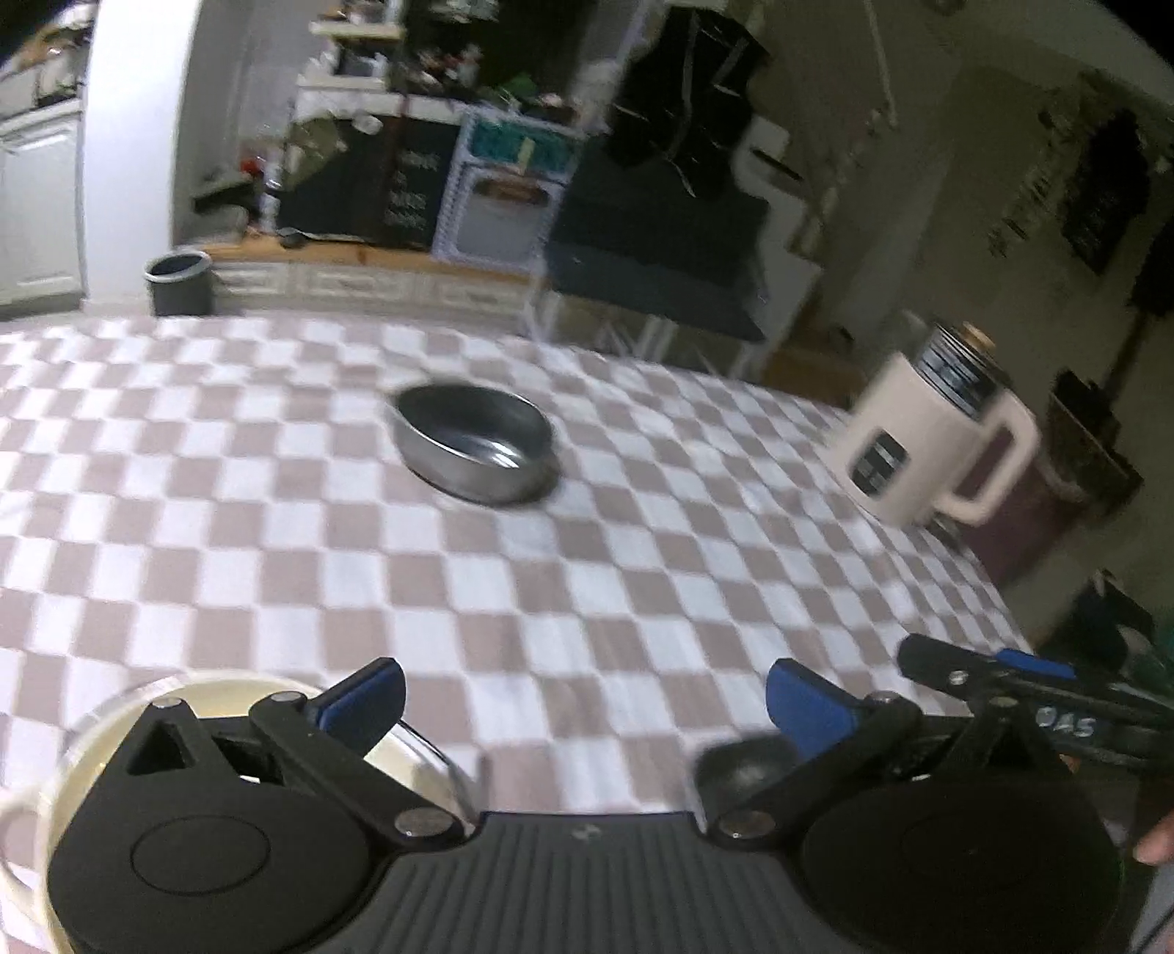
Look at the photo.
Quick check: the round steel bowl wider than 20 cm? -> no
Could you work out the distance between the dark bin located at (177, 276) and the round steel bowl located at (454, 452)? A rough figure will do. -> 177 cm
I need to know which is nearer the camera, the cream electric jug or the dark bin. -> the cream electric jug
